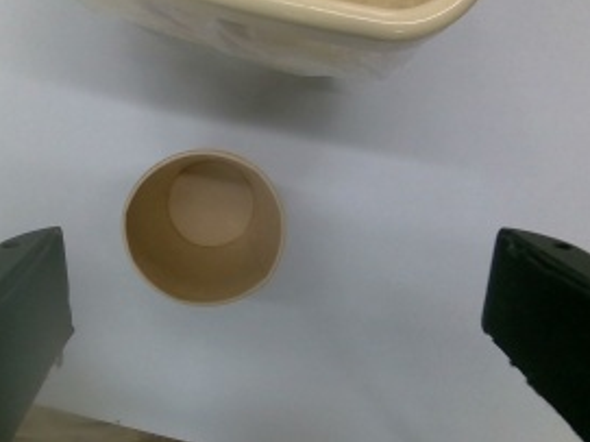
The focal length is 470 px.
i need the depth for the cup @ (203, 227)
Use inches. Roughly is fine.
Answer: 11 inches
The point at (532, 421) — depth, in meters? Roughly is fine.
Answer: 0.34 meters
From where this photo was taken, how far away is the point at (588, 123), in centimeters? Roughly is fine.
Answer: 31 centimeters
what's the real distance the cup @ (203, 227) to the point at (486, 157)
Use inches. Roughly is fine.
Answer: 7 inches
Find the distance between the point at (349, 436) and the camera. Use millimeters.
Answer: 330 millimeters
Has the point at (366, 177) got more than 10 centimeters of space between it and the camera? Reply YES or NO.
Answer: YES
